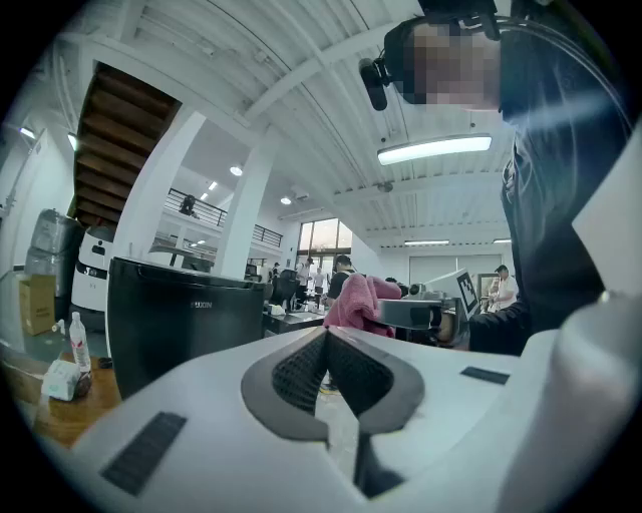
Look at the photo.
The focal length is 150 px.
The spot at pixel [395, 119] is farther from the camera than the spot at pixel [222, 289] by 0.85 meters.
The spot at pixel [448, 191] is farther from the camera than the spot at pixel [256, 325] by 1.63 meters.
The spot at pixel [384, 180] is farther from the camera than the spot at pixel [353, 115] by 0.93 meters.
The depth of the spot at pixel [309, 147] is 1.76 meters.
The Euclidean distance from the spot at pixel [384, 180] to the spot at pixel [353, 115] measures 1.17 meters.
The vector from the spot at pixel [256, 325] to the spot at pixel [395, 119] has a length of 2.04 meters.
